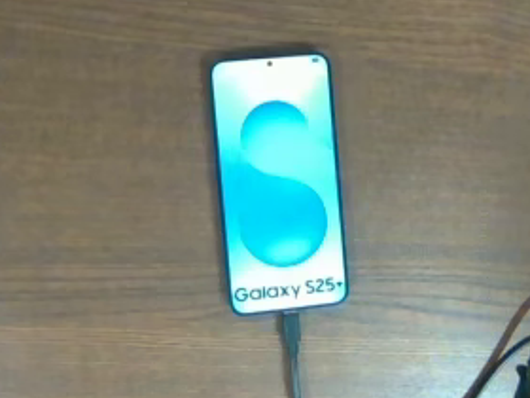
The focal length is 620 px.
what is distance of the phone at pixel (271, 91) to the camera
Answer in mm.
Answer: 380 millimetres
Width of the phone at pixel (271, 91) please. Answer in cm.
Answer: 7.3 centimetres
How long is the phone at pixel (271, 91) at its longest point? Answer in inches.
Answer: 6.2 inches
